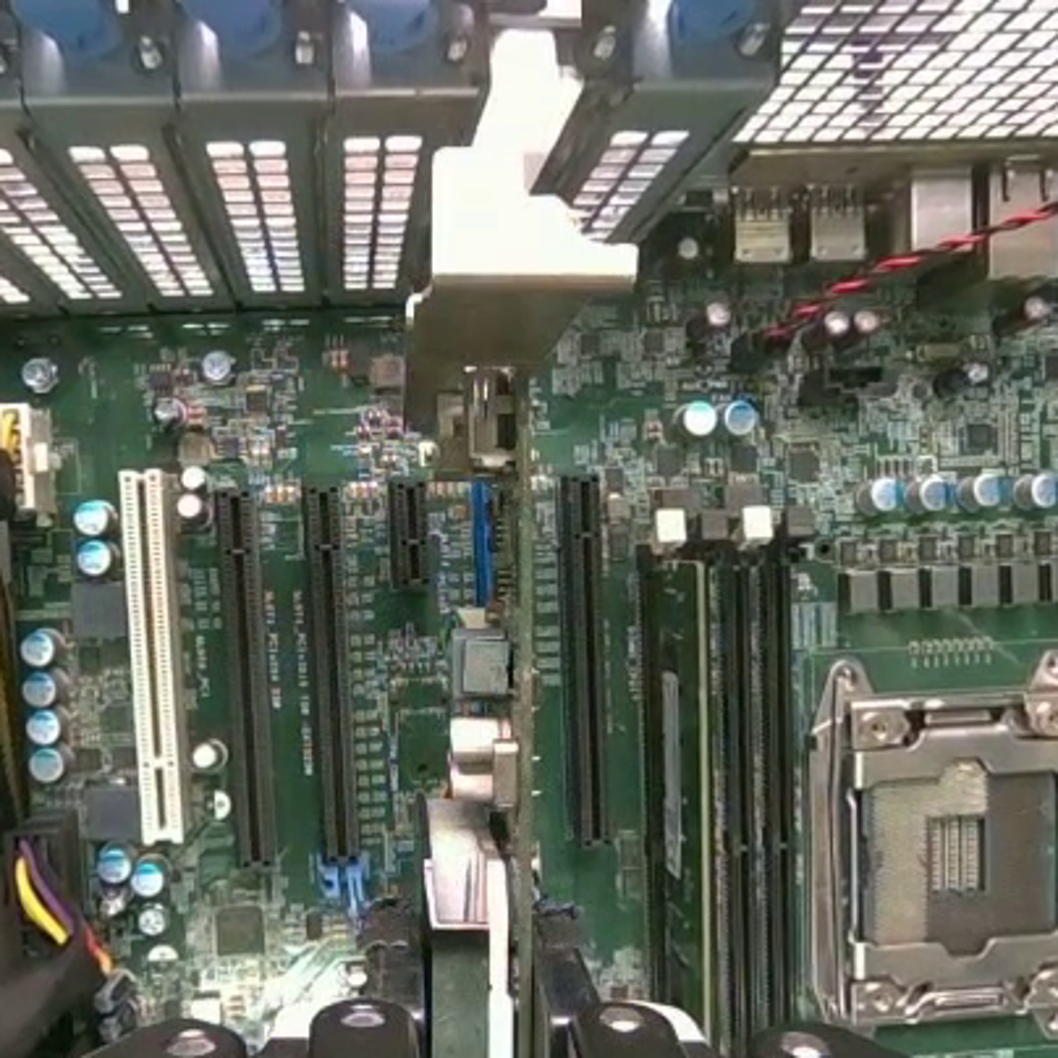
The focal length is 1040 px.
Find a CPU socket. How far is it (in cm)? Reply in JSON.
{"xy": [951, 800], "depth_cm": 25.8}
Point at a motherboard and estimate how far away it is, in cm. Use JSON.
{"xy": [847, 574], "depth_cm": 25.3}
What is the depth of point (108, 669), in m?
0.244
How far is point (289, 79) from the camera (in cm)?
13.6
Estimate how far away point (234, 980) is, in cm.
25.1
